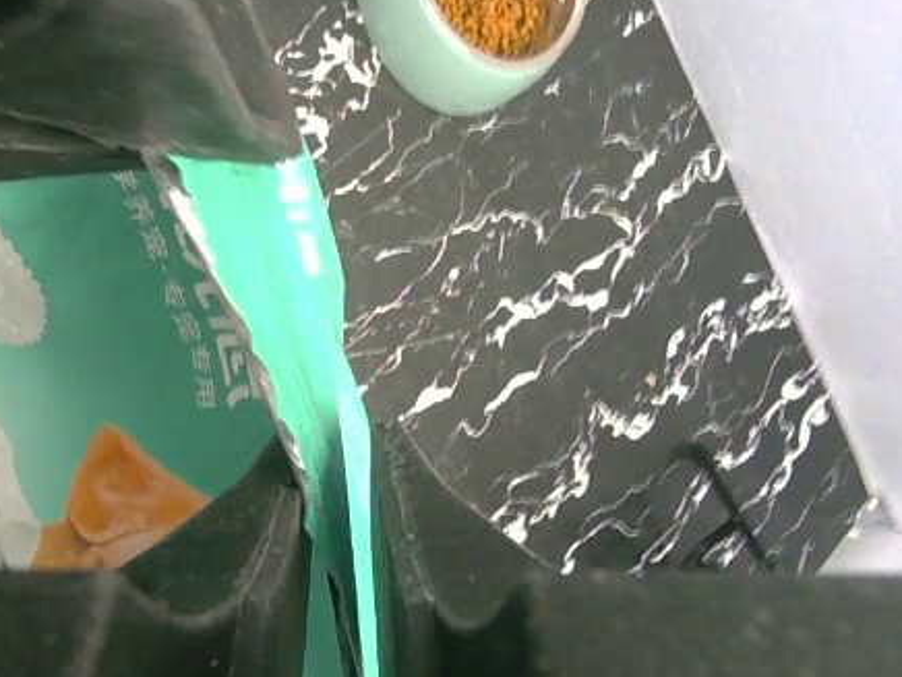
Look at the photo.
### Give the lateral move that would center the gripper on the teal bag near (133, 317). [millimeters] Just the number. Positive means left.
49

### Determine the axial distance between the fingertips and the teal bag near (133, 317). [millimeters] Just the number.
41

